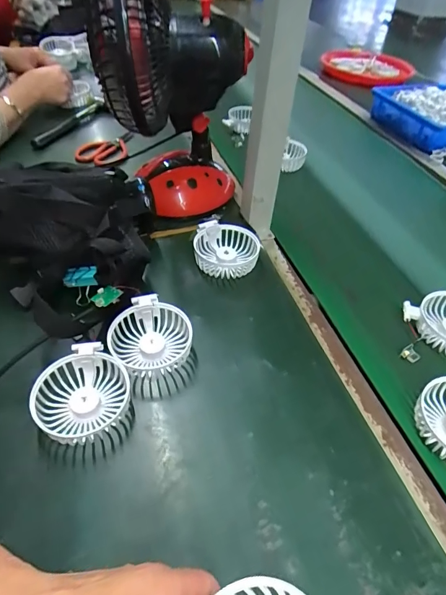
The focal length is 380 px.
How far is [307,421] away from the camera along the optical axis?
383 mm

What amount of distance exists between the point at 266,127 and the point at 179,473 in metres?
0.404

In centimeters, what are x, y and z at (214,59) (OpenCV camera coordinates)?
(-1.2, -30.5, 49.3)

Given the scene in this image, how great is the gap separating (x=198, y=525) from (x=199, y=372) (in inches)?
5.97

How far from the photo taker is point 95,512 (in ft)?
1.074

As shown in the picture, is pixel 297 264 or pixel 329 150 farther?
pixel 297 264

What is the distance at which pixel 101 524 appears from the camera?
320mm

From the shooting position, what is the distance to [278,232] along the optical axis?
93.4cm

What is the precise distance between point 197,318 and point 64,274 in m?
0.167

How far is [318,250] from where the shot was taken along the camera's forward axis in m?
0.929

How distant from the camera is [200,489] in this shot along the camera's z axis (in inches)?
13.34

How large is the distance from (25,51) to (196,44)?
0.517 meters

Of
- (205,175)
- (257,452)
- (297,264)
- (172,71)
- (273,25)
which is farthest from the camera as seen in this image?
(297,264)

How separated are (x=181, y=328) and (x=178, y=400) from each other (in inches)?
3.28

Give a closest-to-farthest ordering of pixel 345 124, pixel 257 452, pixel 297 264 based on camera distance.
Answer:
1. pixel 257 452
2. pixel 345 124
3. pixel 297 264

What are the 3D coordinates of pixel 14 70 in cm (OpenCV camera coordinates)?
(-47.0, -51.1, 86.7)

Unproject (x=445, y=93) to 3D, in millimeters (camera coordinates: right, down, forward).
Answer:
(511, -468, 881)

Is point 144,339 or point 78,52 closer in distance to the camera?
point 144,339

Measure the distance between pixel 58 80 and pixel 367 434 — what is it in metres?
0.875

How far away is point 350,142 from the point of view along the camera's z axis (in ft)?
2.741

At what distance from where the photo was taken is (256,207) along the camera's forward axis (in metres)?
0.559

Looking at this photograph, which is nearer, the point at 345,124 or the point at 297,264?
the point at 345,124

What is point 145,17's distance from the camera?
0.434 m
